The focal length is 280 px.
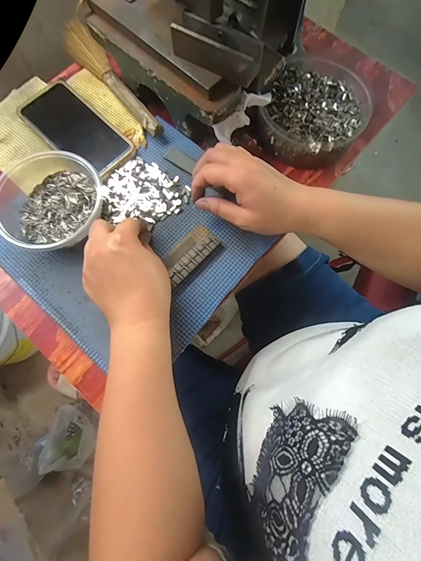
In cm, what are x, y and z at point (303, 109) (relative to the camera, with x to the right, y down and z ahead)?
(11.4, -21.1, 34.2)

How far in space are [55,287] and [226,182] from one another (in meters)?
0.23

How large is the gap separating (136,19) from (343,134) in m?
0.27

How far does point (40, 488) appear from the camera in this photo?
31.36 inches

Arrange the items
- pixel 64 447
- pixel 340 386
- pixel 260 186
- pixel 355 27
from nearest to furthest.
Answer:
pixel 340 386, pixel 260 186, pixel 64 447, pixel 355 27

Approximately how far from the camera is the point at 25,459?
2.660 ft

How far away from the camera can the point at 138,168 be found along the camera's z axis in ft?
1.14

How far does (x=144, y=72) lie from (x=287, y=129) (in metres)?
0.18

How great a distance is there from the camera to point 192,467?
248 millimetres

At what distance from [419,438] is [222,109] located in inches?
12.90

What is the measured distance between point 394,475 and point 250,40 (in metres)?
0.36

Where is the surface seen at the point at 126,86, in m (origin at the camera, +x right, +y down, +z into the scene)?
(-0.112, -0.260, 0.373)

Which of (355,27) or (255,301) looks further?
(355,27)

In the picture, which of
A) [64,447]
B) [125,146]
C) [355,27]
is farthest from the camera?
[355,27]

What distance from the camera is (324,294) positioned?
0.44m

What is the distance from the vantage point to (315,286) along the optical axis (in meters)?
0.45

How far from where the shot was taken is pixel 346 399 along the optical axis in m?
0.19

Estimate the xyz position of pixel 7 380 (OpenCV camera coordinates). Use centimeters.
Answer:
(-67.2, 33.1, 92.0)

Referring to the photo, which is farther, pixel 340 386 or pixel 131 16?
pixel 131 16

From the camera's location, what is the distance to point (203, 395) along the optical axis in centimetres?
41.2

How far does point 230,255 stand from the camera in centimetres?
32.8

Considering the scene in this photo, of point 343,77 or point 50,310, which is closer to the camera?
point 50,310

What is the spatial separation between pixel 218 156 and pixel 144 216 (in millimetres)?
112
